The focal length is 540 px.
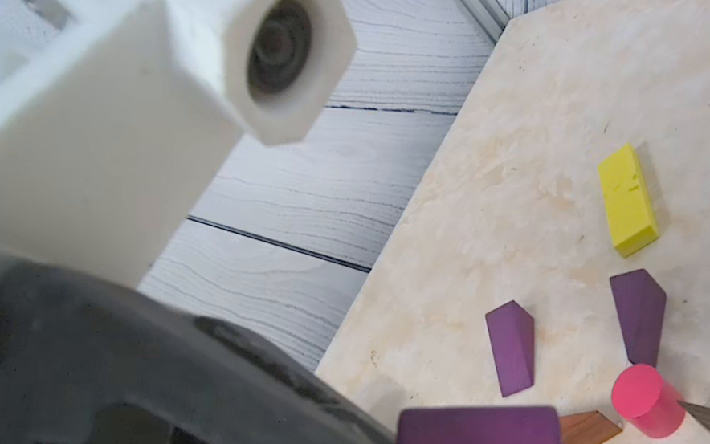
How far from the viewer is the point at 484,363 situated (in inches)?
16.08

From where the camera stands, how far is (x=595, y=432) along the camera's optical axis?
0.913 ft

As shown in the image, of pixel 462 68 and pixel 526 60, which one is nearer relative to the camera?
pixel 526 60

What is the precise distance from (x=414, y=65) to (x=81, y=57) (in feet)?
2.221

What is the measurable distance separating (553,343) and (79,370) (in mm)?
340

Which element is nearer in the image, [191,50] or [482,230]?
[191,50]

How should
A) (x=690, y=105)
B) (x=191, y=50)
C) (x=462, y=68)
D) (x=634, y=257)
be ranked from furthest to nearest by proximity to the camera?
(x=462, y=68), (x=690, y=105), (x=634, y=257), (x=191, y=50)

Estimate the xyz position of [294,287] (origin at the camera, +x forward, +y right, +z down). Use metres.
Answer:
(0.732, -0.072, 0.083)

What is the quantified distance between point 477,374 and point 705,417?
0.695ft

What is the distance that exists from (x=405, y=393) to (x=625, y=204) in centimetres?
24.3

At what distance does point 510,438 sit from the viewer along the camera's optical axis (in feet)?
0.254

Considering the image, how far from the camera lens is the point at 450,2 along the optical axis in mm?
766

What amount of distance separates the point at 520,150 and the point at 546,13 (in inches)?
7.77

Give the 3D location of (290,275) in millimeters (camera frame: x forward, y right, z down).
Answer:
(732, -76, 70)

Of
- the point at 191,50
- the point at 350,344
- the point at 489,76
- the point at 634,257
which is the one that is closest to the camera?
the point at 191,50

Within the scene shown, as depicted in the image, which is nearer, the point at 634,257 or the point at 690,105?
the point at 634,257

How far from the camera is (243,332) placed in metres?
0.104

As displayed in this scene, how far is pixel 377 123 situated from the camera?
2.444 feet

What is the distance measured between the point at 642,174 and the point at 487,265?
0.154m

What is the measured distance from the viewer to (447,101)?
757 millimetres

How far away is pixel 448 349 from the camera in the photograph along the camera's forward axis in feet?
1.497

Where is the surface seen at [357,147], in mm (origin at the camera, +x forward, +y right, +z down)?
(742, 11, -82)

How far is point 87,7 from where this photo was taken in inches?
4.29
